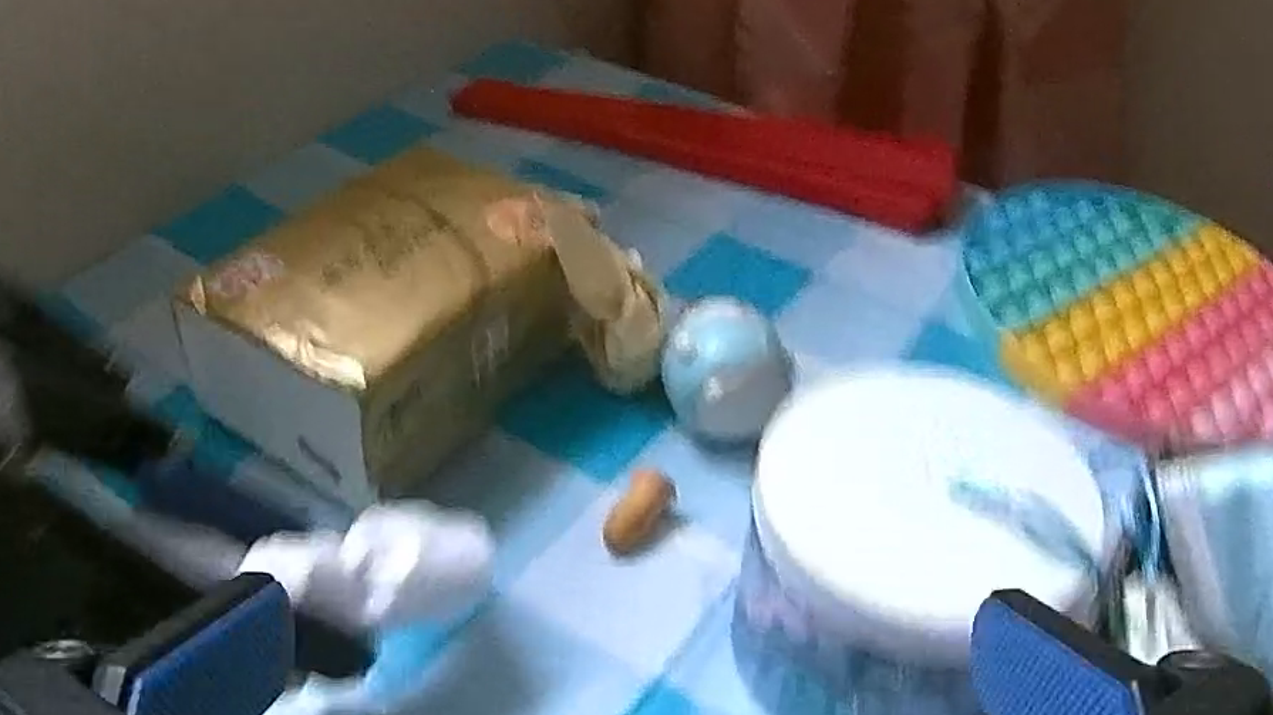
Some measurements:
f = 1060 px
How much is the width of the gold tissue pack at (360, 341)?
1: 0.095 meters 2: 0.135 meters
2
